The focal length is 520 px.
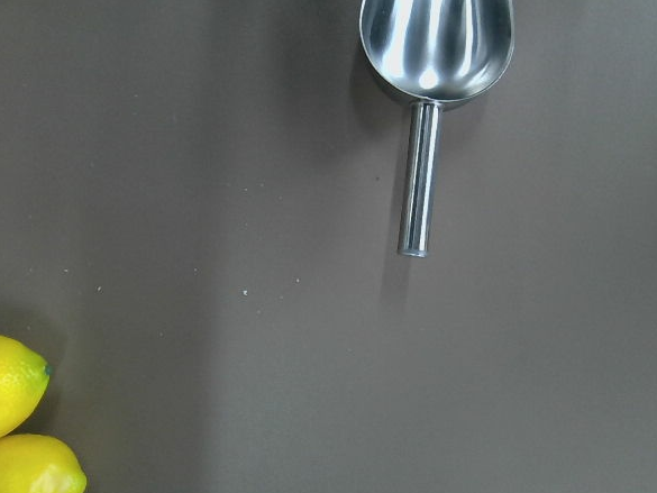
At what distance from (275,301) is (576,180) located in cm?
23.2

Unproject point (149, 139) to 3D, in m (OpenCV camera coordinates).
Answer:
(-0.120, -0.072, 0.351)

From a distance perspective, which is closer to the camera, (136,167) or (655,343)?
(136,167)

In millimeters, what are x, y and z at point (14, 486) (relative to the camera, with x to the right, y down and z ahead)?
(-181, 138, 300)

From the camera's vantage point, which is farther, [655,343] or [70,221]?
[655,343]

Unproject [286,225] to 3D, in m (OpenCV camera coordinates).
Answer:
(-0.029, -0.015, 0.359)

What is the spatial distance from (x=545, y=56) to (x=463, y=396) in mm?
250

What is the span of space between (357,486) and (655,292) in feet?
0.85

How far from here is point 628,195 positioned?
1.225 feet

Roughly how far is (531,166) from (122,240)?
0.29 m

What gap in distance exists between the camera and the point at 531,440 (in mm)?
378

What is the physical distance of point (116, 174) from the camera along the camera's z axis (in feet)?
1.15

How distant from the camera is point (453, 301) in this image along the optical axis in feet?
1.21

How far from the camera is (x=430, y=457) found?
0.37 meters

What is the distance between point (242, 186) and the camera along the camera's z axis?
0.36 meters

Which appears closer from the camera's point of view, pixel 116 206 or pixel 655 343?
pixel 116 206

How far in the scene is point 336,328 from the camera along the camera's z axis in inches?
14.39

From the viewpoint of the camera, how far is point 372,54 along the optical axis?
1.056ft

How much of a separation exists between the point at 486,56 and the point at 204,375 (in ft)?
0.93

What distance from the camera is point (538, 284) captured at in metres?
0.37

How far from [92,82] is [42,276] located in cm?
13.4
